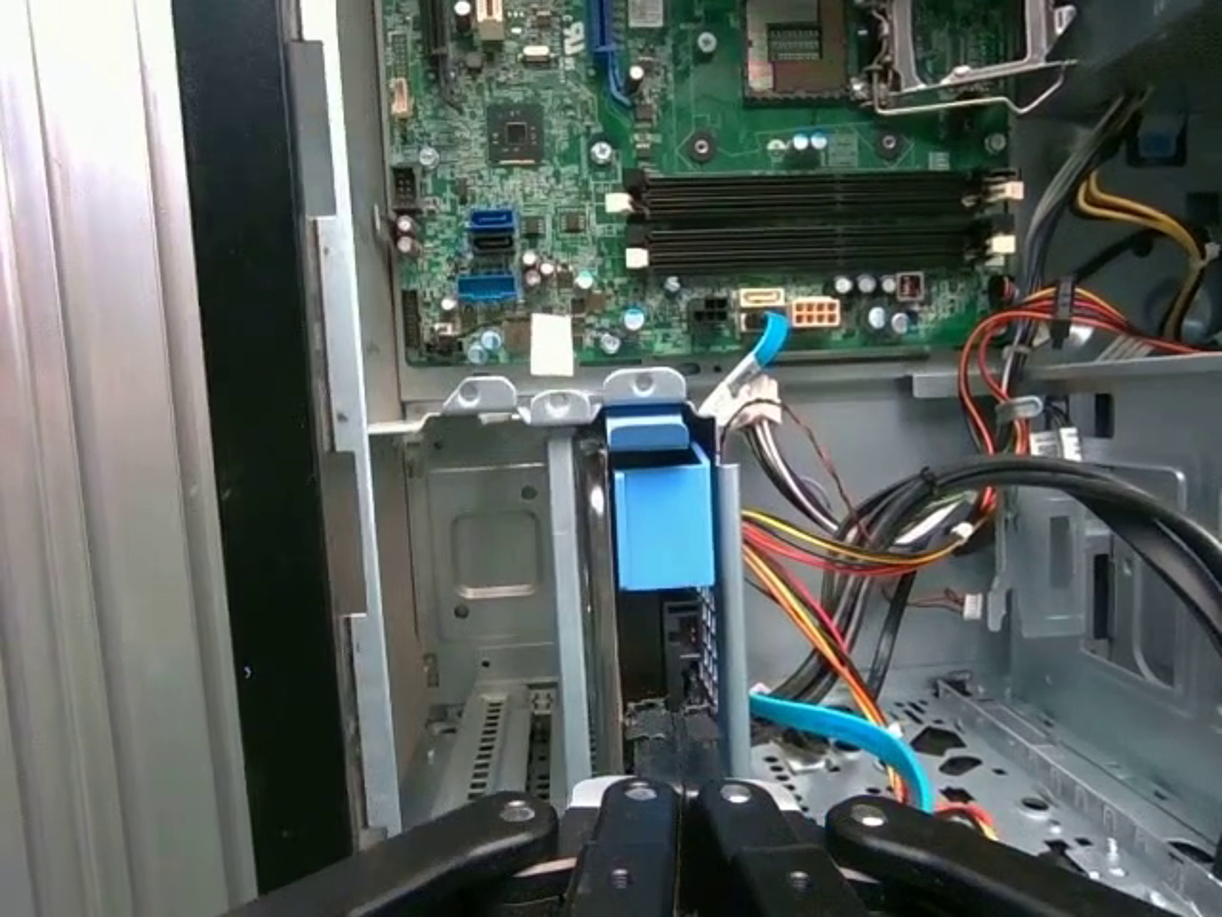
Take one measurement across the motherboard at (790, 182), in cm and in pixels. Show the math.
True size ≈ 23.7 cm
Edges: (388, 182), (1018, 182)
Size in pixels = 1018 - 388 = 630 px
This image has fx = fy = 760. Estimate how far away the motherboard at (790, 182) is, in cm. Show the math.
Depth = focal length · true size / size in pixels = 760 · 23.7 / 630 = 28.6 cm
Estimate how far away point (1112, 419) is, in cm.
26.1
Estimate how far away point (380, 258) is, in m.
0.276
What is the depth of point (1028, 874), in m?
0.094
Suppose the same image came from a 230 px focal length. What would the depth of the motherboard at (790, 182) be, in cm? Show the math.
Depth = focal length · true size / size in pixels = 230 · 23.7 / 630 = 8.7 cm
